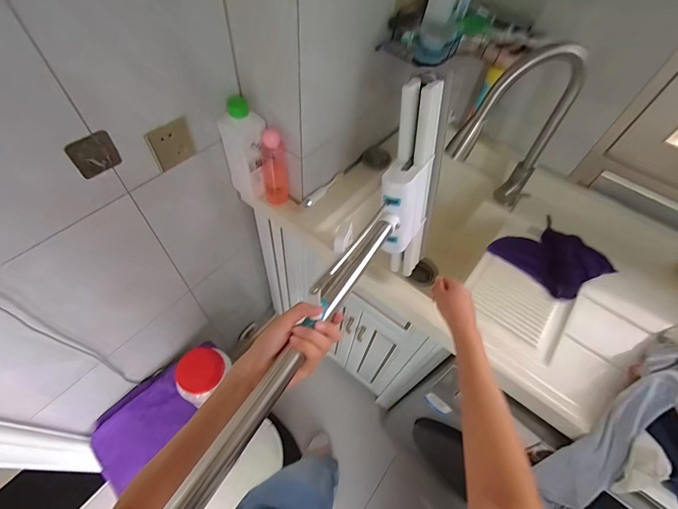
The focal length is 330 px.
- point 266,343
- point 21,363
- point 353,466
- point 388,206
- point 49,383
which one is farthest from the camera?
point 353,466

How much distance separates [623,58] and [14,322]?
1.393 metres

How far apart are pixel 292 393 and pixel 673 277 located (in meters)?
1.461

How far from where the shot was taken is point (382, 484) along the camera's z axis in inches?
51.31

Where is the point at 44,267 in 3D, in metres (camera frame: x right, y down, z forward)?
(-0.545, 0.023, 0.608)

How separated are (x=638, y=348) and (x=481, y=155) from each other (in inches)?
23.76

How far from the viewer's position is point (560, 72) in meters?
0.800

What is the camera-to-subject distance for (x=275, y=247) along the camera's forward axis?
1059 mm

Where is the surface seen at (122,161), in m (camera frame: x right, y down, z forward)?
(-0.394, -0.169, 0.598)

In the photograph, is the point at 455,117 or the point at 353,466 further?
the point at 353,466

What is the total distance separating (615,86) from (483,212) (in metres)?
0.390

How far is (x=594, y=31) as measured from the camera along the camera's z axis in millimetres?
764

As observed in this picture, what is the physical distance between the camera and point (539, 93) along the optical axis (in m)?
0.848

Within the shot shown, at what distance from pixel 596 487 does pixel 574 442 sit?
0.078 m

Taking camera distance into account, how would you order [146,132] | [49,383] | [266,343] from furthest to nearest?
1. [49,383]
2. [146,132]
3. [266,343]

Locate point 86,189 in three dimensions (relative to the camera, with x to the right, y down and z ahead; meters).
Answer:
(-0.443, -0.114, 0.577)

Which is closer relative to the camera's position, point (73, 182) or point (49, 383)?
point (73, 182)

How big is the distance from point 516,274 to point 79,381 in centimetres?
113.3

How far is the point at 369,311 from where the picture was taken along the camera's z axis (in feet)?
3.193

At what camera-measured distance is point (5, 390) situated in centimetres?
70.5

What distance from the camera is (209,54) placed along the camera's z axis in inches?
23.94

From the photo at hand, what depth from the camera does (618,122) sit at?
0.770m

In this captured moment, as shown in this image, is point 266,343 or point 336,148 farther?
point 336,148
